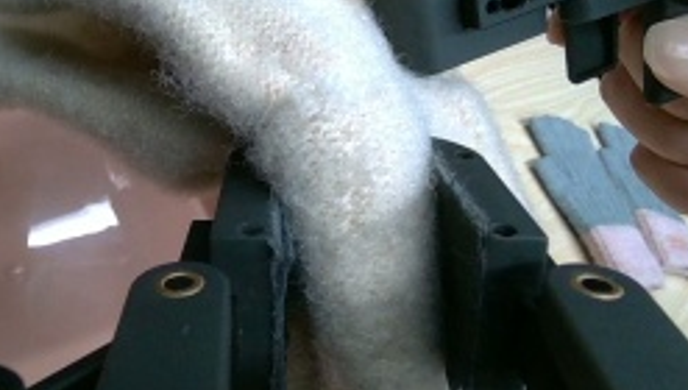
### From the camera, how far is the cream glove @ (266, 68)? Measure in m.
~0.088m

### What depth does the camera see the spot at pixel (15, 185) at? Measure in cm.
~22.7cm

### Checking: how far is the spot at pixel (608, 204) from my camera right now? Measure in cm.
~50.7cm

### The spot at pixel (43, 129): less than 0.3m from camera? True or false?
true

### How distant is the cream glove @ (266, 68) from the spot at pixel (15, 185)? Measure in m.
~0.182m

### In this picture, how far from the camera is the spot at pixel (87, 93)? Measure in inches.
~3.7in

